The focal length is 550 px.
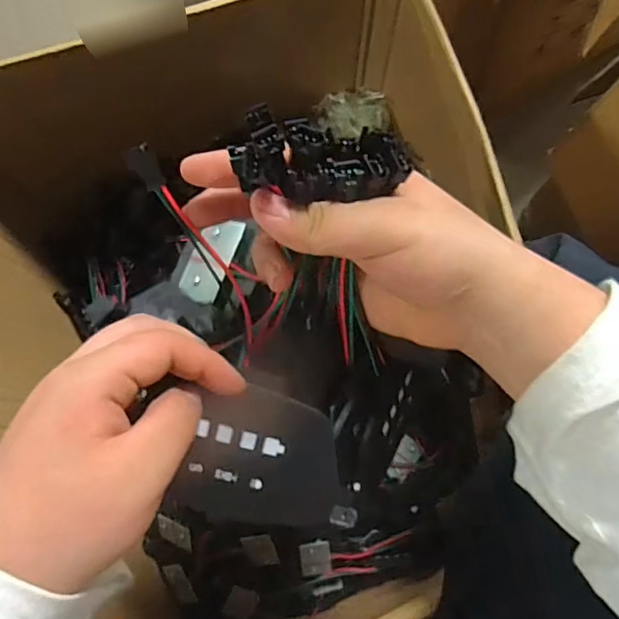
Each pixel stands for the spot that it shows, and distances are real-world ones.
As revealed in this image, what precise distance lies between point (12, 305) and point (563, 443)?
1.733ft

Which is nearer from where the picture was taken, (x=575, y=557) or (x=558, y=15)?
(x=575, y=557)

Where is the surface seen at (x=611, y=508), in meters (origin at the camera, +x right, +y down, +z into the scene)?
(0.133, 0.087, 0.235)

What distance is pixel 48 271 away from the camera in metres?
0.674

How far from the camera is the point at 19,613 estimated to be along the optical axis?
183 millimetres

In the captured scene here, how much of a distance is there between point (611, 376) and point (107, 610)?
512 millimetres

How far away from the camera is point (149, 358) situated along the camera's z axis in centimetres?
22.2

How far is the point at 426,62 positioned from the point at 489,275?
38.5 centimetres

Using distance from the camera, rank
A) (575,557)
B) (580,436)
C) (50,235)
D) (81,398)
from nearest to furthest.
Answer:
(81,398) → (580,436) → (575,557) → (50,235)

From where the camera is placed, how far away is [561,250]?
0.406 metres

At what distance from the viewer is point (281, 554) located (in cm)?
61.9

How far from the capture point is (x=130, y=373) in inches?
8.48

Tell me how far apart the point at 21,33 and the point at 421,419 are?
2.881 ft

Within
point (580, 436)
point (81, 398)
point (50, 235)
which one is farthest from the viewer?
point (50, 235)

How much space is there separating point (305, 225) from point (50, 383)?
11.2 centimetres

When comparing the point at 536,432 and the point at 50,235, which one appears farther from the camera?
the point at 50,235

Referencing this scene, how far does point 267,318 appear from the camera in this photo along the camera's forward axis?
260mm

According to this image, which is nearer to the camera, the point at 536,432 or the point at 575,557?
the point at 536,432

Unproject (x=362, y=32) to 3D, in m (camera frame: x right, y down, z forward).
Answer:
(0.056, -0.288, 0.564)

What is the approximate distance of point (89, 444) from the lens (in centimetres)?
19.3

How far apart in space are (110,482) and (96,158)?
1.839 ft

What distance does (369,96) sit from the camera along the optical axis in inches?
25.42

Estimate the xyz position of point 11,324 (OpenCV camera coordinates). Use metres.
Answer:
(-0.291, 0.014, 0.550)
